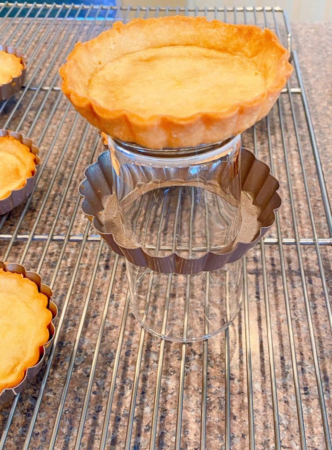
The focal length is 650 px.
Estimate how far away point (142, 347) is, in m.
0.371
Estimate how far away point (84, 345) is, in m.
0.373
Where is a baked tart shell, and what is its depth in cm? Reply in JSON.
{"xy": [153, 57], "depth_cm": 34.5}
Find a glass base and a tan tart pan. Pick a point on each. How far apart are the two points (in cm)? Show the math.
Glass base: at (185, 301), depth: about 39.6 cm
Tan tart pan: at (246, 238), depth: about 34.4 cm
Gap in the image plane: about 5.0 cm
Depth gap = 39.6 - 34.4 = 5.2 cm
Straight-line distance = sqrt(gap in the image plane^2 + depth gap^2) = sqrt(5.0^2 + 5.2^2) = 7.2 cm
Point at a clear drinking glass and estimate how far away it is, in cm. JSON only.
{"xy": [183, 228], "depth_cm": 40.2}
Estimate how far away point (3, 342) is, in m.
0.355
